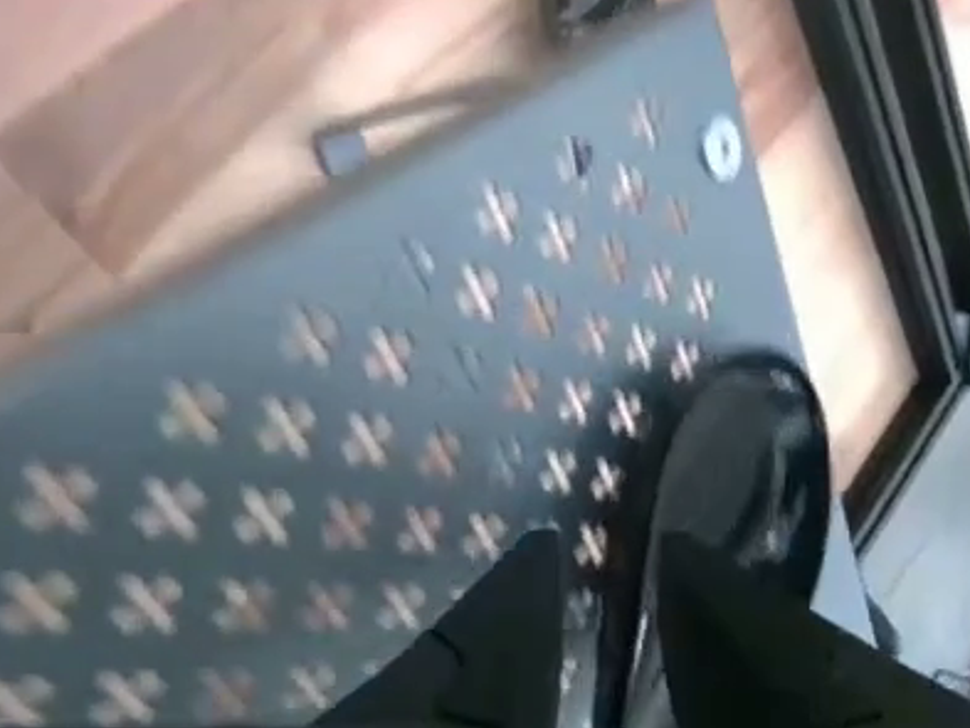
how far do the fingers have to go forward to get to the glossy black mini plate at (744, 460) 3.6 cm
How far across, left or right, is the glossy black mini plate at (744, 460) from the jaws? right: 2.6 cm
